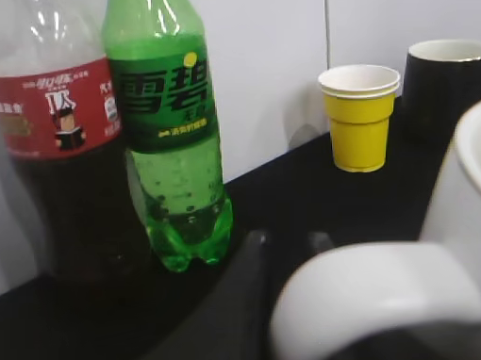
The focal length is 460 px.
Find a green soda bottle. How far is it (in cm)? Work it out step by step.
Pixel: (168, 120)
Edges: (118, 106), (213, 91)
Apparent size = √((213 − 118)² + (106 − 91)²) = 96 px
Real size ≈ 5.6 cm
Distance = focal length × real size / apparent size = 460 × 5.6 / 96 = 26.8 cm
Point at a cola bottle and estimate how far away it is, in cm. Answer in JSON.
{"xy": [55, 135], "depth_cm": 23.4}
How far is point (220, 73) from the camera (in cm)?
39.1
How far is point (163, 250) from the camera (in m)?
0.311
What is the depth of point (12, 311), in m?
0.294
